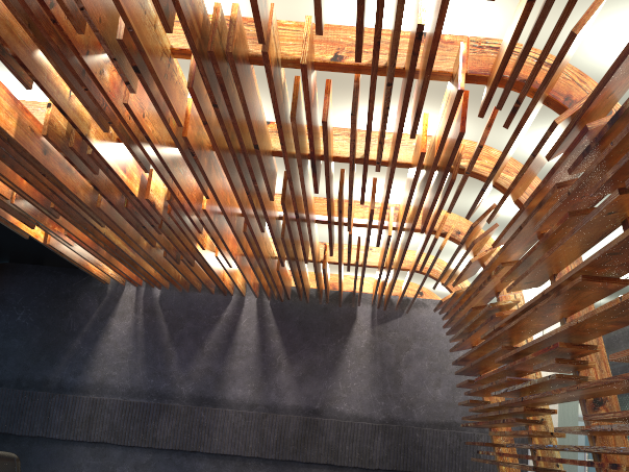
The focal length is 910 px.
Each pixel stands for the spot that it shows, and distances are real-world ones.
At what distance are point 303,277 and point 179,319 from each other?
213cm

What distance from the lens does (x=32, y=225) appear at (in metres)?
7.25

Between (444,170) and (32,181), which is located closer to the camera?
(444,170)

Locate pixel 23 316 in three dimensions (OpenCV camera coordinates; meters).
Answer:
(-3.13, 0.85, 10.07)

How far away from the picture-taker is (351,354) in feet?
32.4

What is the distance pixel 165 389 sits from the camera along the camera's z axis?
9.87 meters

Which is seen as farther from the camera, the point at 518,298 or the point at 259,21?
the point at 518,298

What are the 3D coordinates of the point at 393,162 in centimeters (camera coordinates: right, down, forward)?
(40, -37, 457)

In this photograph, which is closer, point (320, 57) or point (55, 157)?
point (320, 57)

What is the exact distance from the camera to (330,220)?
5971mm

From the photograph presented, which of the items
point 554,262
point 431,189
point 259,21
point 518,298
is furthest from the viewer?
point 518,298

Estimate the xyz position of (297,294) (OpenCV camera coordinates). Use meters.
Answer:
(-0.18, 0.62, 10.03)

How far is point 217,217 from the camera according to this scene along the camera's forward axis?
6.57 meters

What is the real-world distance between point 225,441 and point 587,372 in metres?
5.55

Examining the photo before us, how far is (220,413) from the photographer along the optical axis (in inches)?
385

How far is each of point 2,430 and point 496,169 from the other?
716 centimetres

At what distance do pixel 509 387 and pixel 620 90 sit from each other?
3.57 m

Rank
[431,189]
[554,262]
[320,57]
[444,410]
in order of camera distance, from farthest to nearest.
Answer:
[444,410] > [431,189] > [554,262] > [320,57]

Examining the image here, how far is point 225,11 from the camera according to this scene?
4.55m

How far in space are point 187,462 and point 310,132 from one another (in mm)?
6267

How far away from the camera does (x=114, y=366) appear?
9934 millimetres

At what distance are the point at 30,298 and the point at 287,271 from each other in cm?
298

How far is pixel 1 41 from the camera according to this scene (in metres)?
3.53
